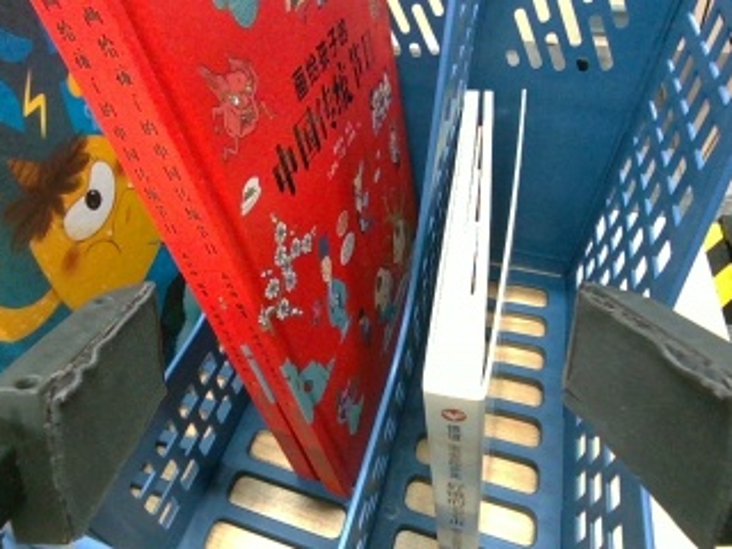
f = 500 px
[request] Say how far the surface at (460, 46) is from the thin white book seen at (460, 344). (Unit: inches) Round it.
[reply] 4in
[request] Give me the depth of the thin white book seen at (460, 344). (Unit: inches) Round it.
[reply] 6in
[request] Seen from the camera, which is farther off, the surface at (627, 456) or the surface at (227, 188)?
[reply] the surface at (227, 188)
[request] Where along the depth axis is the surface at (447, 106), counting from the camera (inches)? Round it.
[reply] 7in
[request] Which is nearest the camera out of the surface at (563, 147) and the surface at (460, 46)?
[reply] the surface at (460, 46)
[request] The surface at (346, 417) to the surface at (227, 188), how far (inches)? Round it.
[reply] 5in
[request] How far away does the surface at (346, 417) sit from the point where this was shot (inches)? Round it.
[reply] 9in
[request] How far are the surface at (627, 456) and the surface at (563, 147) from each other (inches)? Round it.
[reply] 9in
